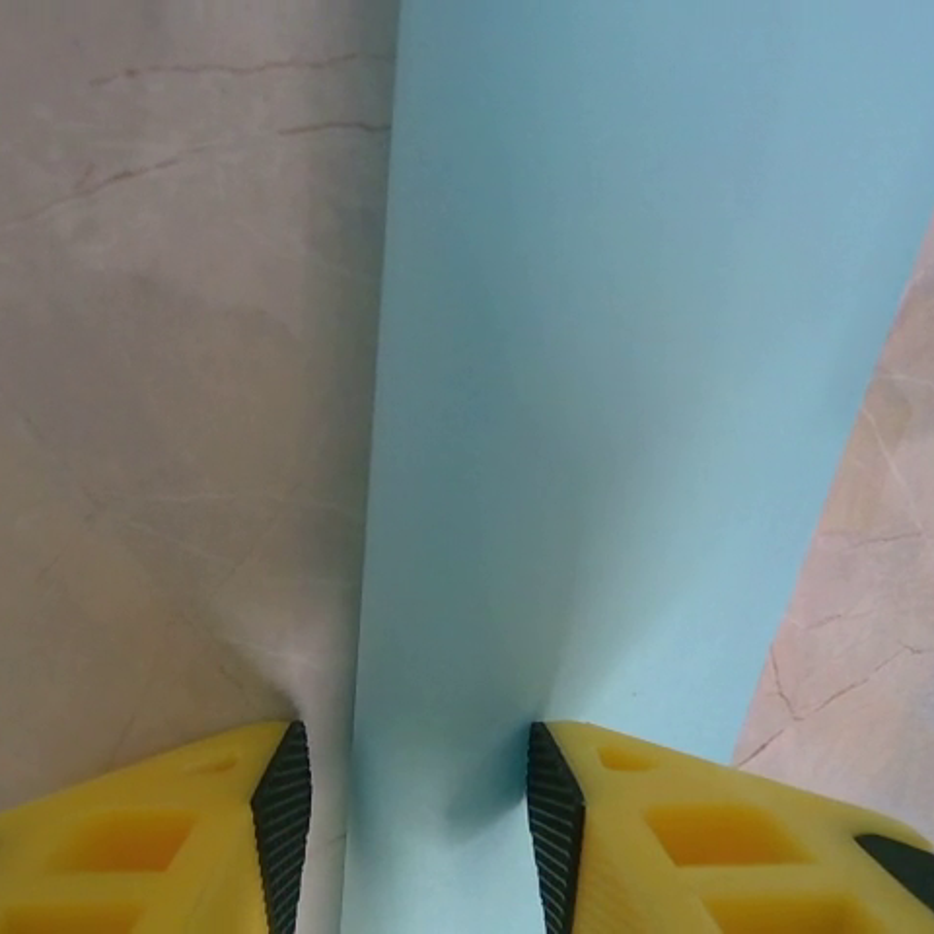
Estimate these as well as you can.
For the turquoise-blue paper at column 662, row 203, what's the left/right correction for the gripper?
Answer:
right by 1.0 inches
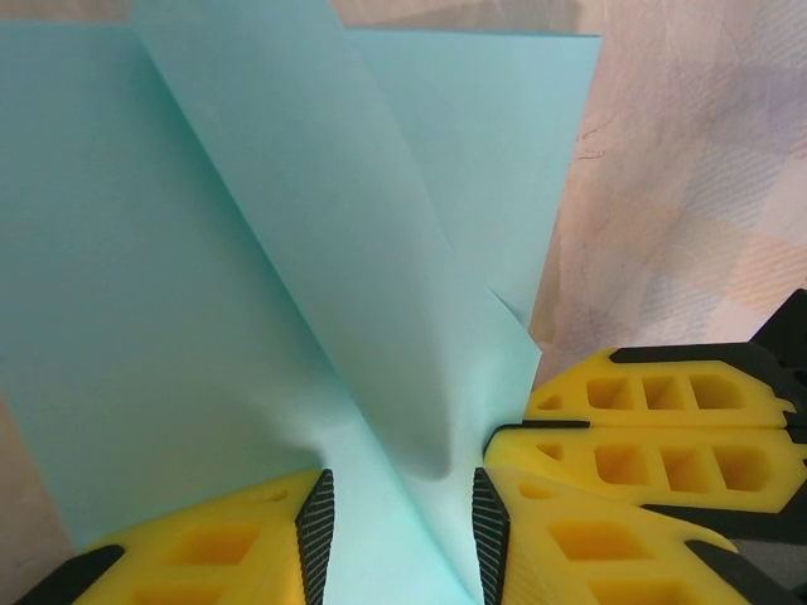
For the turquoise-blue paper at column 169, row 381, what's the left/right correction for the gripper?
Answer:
left by 1.2 inches
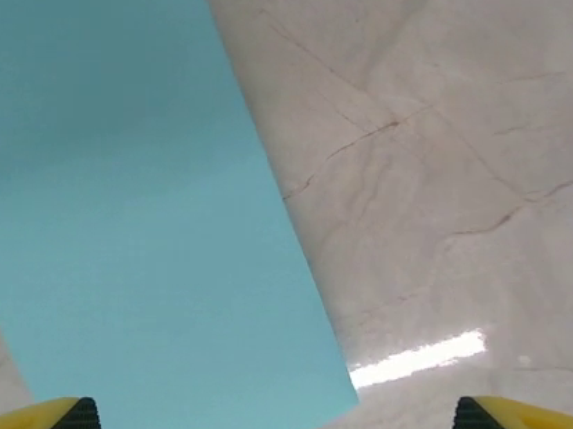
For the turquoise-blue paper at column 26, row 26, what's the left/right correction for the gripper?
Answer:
left by 2.8 inches
